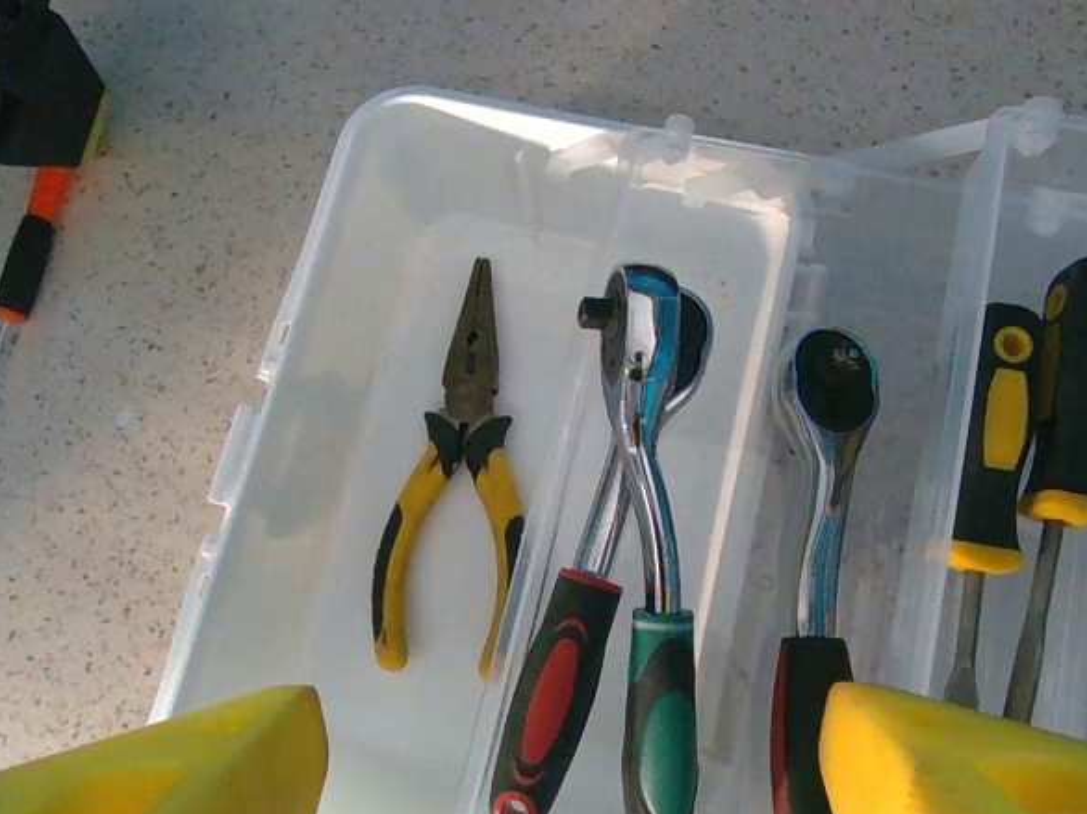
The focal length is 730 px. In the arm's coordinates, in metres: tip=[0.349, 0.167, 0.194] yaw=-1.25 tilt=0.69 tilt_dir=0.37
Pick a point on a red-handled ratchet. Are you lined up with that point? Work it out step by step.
Red-handled ratchet: at (568, 649)
Spot straight below the gripper: (585, 673)
Error right in the image ≈ -0.004 m
Error up in the image ≈ 0.007 m
Image right, in the arm's axes = (cos(yaw), sin(yaw)) = (cos(-1.25), sin(-1.25)) = (0.315, -0.949)
Image up, in the arm's axes = (-sin(yaw), cos(yaw)) = (0.949, 0.315)
Move = error right × image right + error up × image up = -0.004 × (0.315, -0.949) + 0.007 × (0.949, 0.315) = (0.005, 0.006) m
Target = tip + move = (0.349, 0.167) + (0.005, 0.006) = (0.354, 0.173) m
Distance to move = √(0.005² + 0.006²) = 0.008 m
Lined up (within 0.02 m)? 0.008 < 0.02, so yes
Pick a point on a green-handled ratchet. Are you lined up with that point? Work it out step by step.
Green-handled ratchet: at (655, 705)
Spot straight below the gripper: (585, 673)
Error right in the image ≈ 0.017 m
Error up in the image ≈ -0.007 m
Image right, in the arm's axes = (cos(yaw), sin(yaw)) = (cos(-1.25), sin(-1.25)) = (0.315, -0.949)
Image up, in the arm's axes = (-sin(yaw), cos(yaw)) = (0.949, 0.315)
Move = error right × image right + error up × image up = 0.017 × (0.315, -0.949) + (-0.007) × (0.949, 0.315) = (-0.001, -0.018) m
Target = tip + move = (0.349, 0.167) + (-0.001, -0.018) = (0.348, 0.149) m
Distance to move = √((-0.001)² + (-0.018)²) = 0.018 m
Lined up (within 0.02 m)? 0.018 < 0.02, so yes
